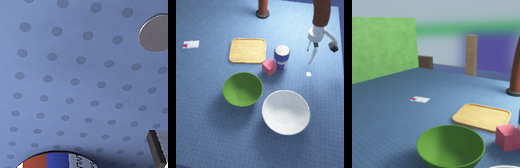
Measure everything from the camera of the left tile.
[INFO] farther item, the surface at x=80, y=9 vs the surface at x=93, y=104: surface at x=93, y=104
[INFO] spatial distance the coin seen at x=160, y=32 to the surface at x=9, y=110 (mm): 109
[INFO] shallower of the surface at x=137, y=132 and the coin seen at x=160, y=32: coin seen at x=160, y=32
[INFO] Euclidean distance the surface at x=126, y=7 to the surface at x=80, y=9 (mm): 24
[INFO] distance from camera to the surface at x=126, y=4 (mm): 134
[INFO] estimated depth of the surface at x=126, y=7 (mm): 135
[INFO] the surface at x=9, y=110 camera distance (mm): 179
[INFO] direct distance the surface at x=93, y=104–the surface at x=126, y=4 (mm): 76
